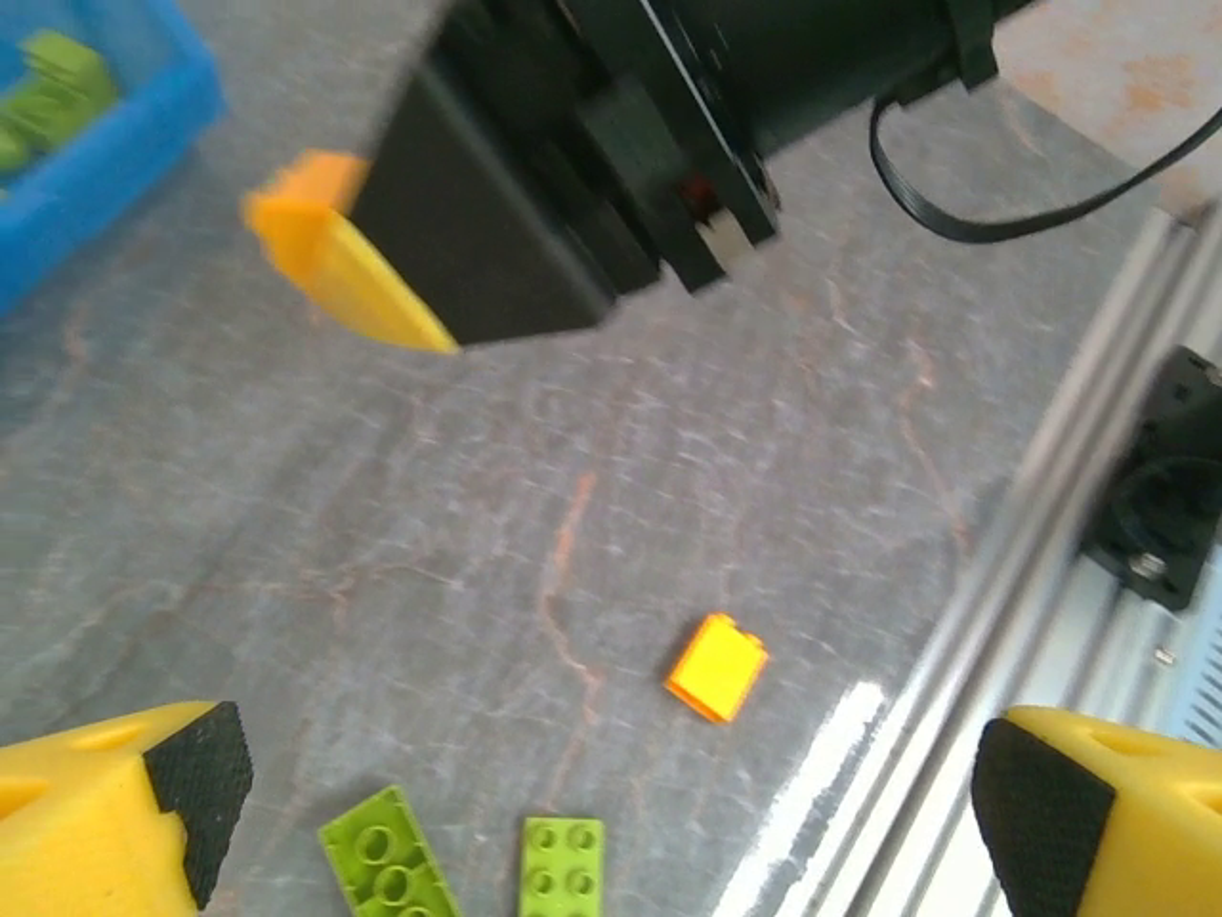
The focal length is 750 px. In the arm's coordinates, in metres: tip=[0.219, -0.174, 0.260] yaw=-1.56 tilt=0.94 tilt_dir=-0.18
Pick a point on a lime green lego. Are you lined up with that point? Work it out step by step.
Lime green lego: pixel (562, 849)
Spot straight below the gripper: (470, 809)
Gap right in the image ≈ 0.038 m
Gap up in the image ≈ -0.015 m
Image right, in the arm's axes = (cos(yaw), sin(yaw)) = (cos(-1.56), sin(-1.56)) = (0.011, -1.000)
Image up, in the arm's axes = (-sin(yaw), cos(yaw)) = (1.000, 0.011)
Move = gap right × image right + gap up × image up = 0.038 × (0.011, -1.000) + (-0.015) × (1.000, 0.011) = (-0.015, -0.038) m
Goal = tip + move = (0.219, -0.174) + (-0.015, -0.038) = (0.204, -0.212) m
Distance to move = √((-0.015)² + (-0.038)²) = 0.041 m
Lined up (within 0.02 m)? 0.041 ≥ 0.02, so no
